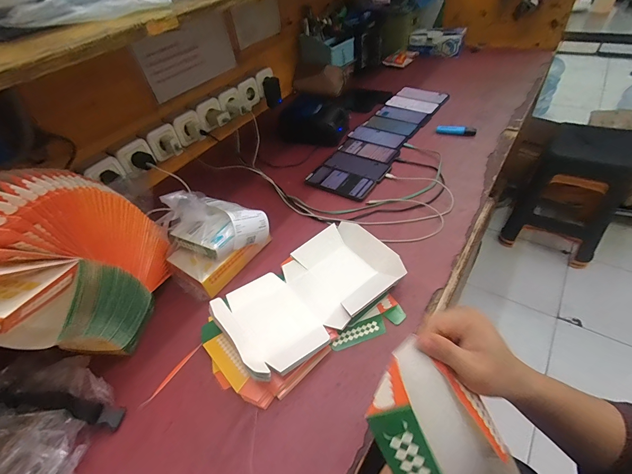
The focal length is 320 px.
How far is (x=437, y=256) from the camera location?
61.6 cm

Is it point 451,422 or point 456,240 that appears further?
point 456,240

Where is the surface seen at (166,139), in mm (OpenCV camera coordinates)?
(-395, -256, 834)

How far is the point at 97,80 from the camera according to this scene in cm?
72.8

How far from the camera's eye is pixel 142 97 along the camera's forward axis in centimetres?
81.2

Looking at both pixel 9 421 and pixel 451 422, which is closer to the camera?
pixel 451 422

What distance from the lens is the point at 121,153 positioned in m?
0.78

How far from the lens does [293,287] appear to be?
56.5 cm

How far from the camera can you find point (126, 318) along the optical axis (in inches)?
20.23

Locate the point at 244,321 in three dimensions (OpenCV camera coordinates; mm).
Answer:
(-114, 135, 506)

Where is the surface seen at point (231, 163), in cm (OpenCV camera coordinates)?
(-23.3, -20.2, 87.3)

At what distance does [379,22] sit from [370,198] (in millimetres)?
987

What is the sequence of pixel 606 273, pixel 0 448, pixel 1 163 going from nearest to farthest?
1. pixel 0 448
2. pixel 1 163
3. pixel 606 273

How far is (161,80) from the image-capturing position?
0.83 metres

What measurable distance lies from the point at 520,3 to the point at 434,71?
16.86 inches

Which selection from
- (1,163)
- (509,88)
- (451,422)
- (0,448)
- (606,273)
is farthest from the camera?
(606,273)

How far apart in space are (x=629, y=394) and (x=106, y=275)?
1.84m

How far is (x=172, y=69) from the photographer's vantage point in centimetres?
83.7

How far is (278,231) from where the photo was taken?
0.72 m

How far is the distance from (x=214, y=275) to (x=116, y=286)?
0.517 ft

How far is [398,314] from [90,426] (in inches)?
19.42

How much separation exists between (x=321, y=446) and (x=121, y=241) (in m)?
0.43

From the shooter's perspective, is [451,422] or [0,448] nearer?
[451,422]
